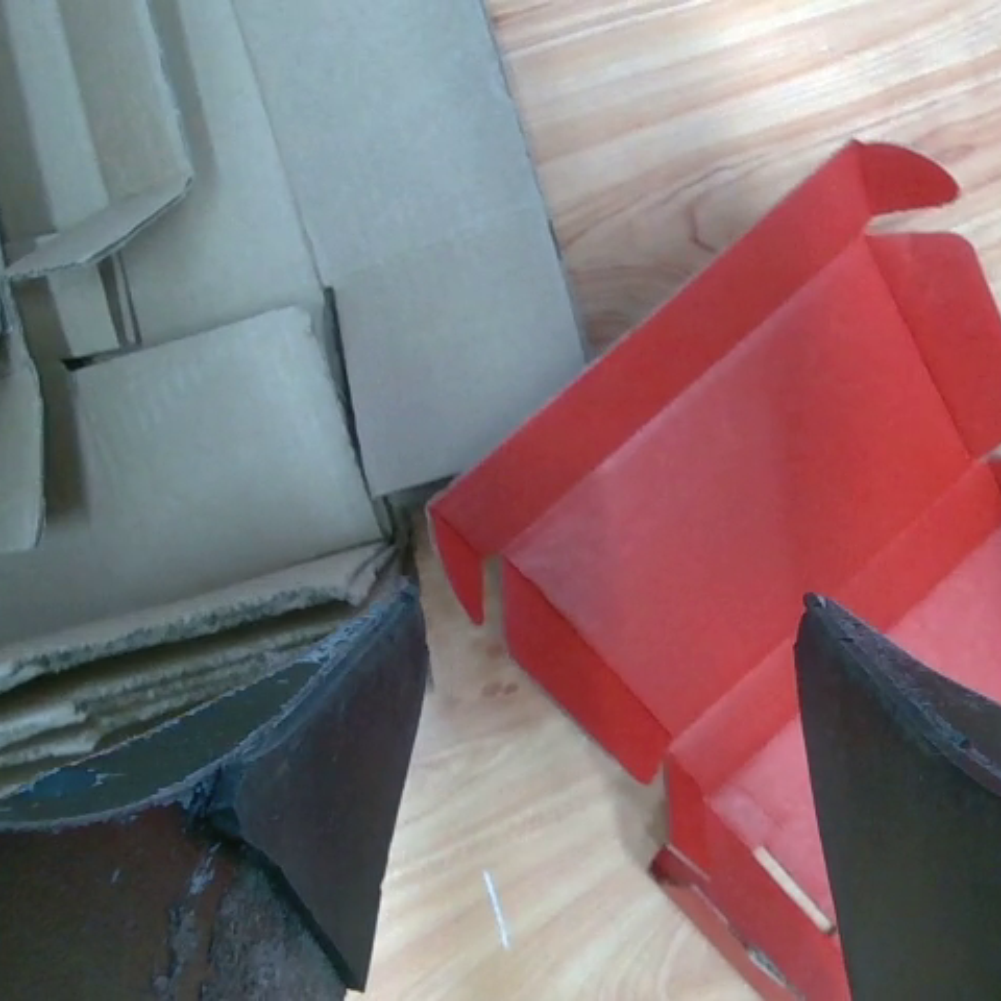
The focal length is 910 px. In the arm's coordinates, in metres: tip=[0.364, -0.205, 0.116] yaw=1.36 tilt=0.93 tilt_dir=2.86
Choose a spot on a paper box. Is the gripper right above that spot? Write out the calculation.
Paper box: at (753, 470)
Going straight down, the gripper lands at: (580, 589)
Error right in the picture: about 0.045 m
Error up in the picture: about 0.031 m
Picture right, in the arm's axes = (cos(yaw), sin(yaw)) = (cos(1.36), sin(1.36)) = (0.209, 0.978)
Picture up, in the arm's axes = (-sin(yaw), cos(yaw)) = (-0.978, 0.209)
Move = error right * picture right + error up * picture up = 0.045 * (0.209, 0.978) + 0.031 * (-0.978, 0.209) = (-0.021, 0.050) m
New position = tip + move = (0.364, -0.205) + (-0.021, 0.050) = (0.343, -0.155) m
Distance to move = sqrt((-0.021)^2 + 0.050^2) = 0.054 m
Lined up (within 0.02 m)? 0.054 >= 0.02, so no
